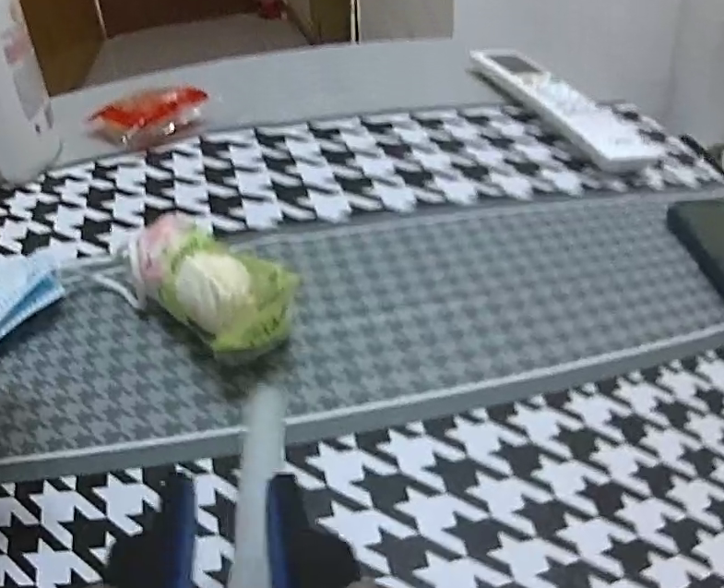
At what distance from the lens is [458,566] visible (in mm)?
155

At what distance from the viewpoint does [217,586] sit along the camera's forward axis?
0.478ft

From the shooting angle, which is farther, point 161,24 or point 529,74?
point 161,24

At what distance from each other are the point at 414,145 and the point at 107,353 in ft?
0.736

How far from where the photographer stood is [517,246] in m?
0.271

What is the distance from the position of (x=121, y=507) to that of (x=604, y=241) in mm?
256

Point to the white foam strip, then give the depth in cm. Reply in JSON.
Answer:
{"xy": [250, 546], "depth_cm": 14.7}

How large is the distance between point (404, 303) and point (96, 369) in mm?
130

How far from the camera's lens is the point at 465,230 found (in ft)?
0.915

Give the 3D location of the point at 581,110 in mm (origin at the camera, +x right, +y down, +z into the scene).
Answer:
(157, -126, 358)

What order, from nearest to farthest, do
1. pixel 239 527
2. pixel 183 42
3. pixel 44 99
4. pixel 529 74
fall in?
pixel 239 527
pixel 44 99
pixel 529 74
pixel 183 42

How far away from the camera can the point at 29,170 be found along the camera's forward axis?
1.052 ft

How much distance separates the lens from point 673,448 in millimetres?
186

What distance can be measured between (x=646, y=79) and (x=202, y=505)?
174.7 centimetres

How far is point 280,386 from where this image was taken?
20.4 centimetres

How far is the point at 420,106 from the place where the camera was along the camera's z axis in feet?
1.287

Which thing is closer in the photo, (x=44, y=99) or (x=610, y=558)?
(x=610, y=558)

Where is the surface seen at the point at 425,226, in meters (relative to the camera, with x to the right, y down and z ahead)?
(0.032, -0.033, 0.281)
